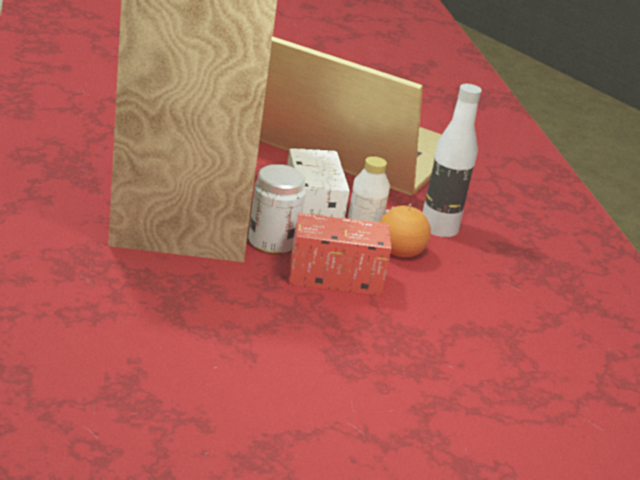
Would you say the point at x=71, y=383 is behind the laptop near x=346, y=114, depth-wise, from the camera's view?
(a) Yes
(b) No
(b)
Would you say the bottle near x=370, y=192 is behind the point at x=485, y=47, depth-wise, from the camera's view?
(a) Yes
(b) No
(b)
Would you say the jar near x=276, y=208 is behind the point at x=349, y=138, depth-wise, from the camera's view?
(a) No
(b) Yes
(a)
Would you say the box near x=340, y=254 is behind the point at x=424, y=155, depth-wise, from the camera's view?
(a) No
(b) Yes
(a)
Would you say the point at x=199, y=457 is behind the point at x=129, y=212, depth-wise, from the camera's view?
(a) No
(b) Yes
(a)
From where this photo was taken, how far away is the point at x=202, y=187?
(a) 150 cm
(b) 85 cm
(a)
